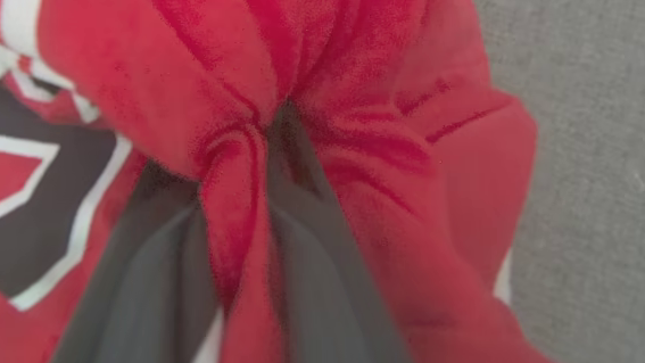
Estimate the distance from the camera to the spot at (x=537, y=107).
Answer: 16.6 cm
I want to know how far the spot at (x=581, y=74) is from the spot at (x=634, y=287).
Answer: 5.9 cm
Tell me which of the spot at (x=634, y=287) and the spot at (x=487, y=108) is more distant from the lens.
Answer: the spot at (x=634, y=287)
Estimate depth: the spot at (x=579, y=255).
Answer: 16.1 cm
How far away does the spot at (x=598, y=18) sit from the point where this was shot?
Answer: 16.9 cm
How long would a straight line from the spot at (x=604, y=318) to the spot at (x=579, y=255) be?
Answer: 1.6 cm
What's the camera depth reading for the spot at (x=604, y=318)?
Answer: 16.0 cm
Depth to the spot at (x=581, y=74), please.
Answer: 16.7 cm
